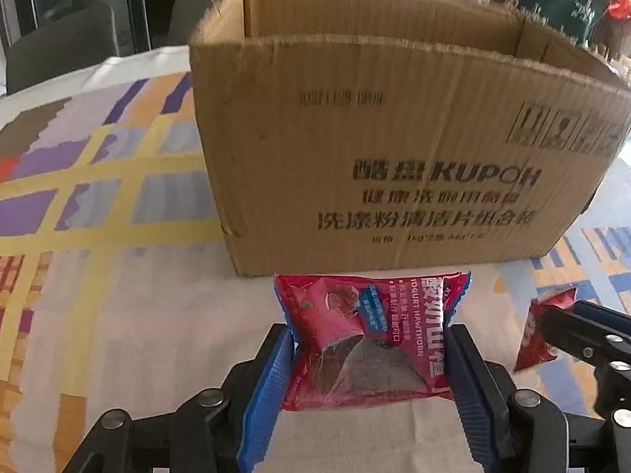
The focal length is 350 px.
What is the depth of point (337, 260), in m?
0.209
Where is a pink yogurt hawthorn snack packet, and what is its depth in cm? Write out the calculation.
Location: (370, 337)
Endpoints: (372, 278), (373, 404)
Apparent size = sqrt((373 - 372)^2 + (404 - 278)^2) = 126 px
True size ≈ 4.6 cm
Distance = focal length * true size / apparent size = 350 * 4.6 / 126 = 12.8 cm
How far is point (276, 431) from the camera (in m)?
0.157
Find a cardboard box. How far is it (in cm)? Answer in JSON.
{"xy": [373, 128], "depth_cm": 13.7}
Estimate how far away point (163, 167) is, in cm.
27.5
